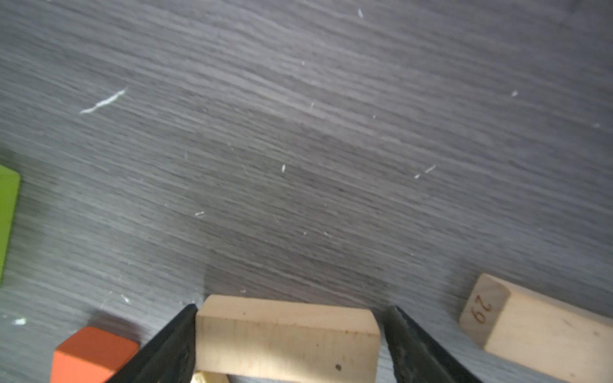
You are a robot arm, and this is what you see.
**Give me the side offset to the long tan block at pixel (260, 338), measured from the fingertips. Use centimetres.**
left 1.3 cm

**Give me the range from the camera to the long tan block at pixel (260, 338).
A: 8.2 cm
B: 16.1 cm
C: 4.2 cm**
A

